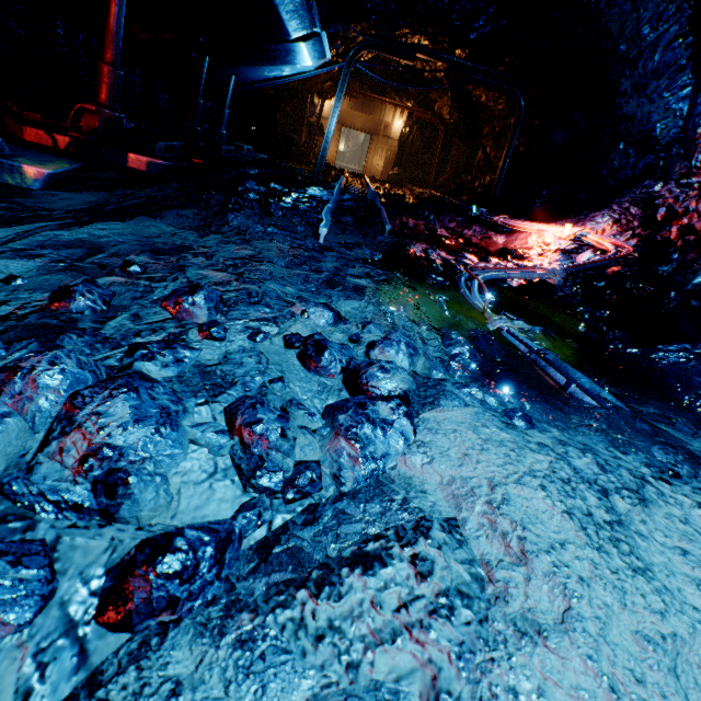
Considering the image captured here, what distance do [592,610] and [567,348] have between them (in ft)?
7.84

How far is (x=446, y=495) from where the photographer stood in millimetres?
1051

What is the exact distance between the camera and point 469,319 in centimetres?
280

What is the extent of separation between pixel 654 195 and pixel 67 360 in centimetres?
781

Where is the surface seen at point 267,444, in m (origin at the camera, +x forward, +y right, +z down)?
(1.01, -0.24, 0.27)

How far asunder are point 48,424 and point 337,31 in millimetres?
10480

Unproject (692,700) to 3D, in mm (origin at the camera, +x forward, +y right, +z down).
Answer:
(689, 673, 688)

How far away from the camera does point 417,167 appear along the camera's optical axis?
2036 cm

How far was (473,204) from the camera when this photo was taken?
33.4 ft

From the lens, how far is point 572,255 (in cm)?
469

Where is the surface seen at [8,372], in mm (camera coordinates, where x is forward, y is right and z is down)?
(915, -894, 59)

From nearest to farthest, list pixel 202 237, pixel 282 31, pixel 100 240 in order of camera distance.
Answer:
pixel 100 240
pixel 202 237
pixel 282 31

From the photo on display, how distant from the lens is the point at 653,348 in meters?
3.02

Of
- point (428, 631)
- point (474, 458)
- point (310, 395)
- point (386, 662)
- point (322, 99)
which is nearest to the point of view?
point (386, 662)

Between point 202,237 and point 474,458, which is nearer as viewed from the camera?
point 474,458

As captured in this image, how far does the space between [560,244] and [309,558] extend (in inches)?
223

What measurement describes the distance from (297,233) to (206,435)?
9.67 feet

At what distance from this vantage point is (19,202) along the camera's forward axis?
218 centimetres

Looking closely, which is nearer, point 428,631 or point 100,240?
point 428,631

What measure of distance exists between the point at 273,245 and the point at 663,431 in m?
2.78

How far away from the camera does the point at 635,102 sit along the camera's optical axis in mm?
6277

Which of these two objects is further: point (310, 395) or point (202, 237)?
point (202, 237)

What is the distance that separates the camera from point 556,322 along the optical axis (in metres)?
3.37
